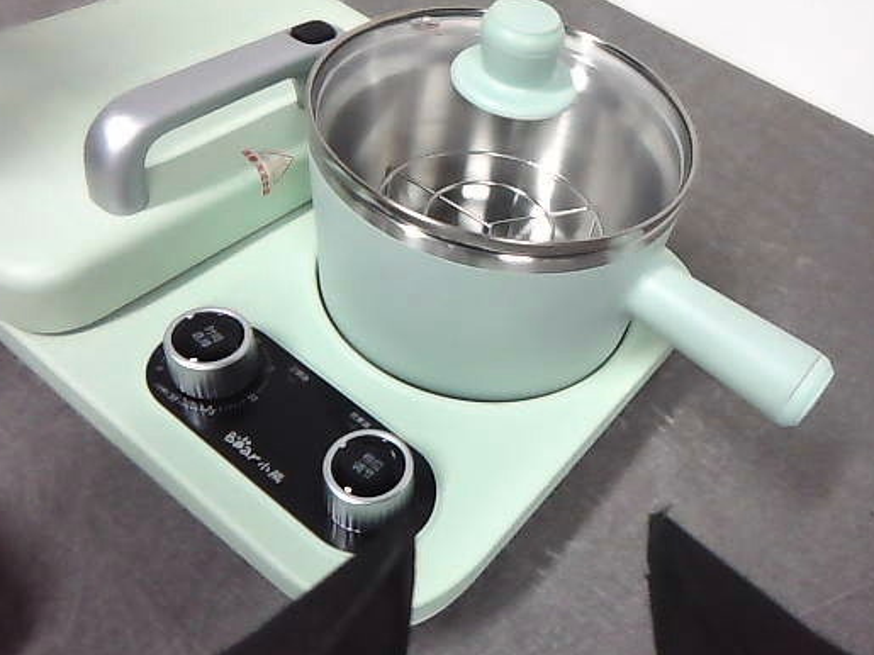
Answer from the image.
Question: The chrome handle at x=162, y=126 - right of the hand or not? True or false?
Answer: False.

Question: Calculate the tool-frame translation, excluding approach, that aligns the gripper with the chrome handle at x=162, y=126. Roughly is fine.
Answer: Go 15 centimeters left and 5 centimeters up.

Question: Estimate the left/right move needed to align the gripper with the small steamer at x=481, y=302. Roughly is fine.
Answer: 2 centimeters left.

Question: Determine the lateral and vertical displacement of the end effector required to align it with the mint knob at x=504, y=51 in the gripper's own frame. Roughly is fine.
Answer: 1 centimeter left, 8 centimeters up.

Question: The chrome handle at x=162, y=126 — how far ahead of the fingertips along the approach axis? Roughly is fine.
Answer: 22 centimeters.

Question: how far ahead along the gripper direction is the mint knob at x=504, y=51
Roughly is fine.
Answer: 20 centimeters.

